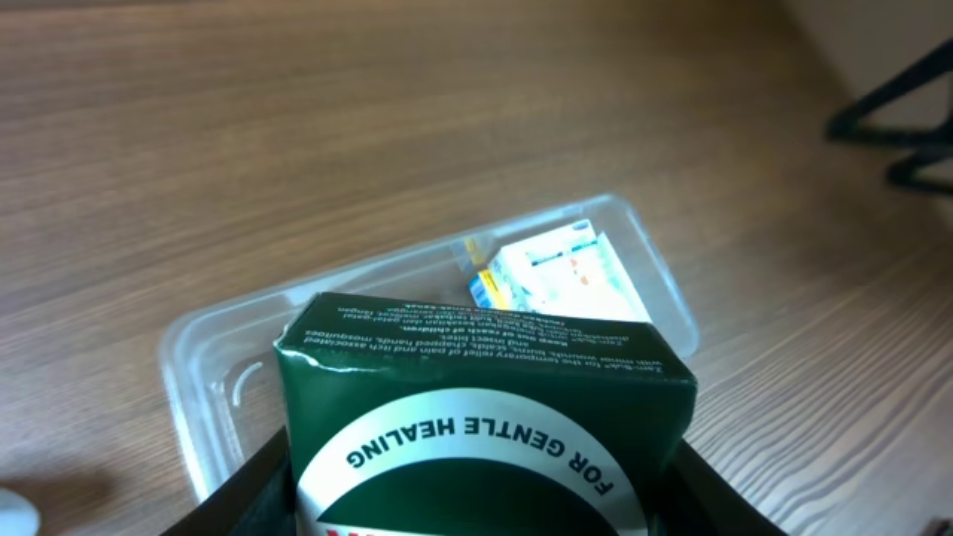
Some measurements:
How far sideways, vertically and forward or back is the dark green Zam-Buk box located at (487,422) from the tool tip?
a. right: 0 centimetres, up: 2 centimetres, back: 2 centimetres
b. right: 0 centimetres, down: 2 centimetres, back: 2 centimetres
a
For the next grasp on the container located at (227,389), shift left or shift right?
a. left
b. right
a
Along the line the hand is pointing, how far ahead of the fingertips does the container lie?
a. 18 centimetres
b. 38 centimetres
c. 4 centimetres
d. 8 centimetres
a
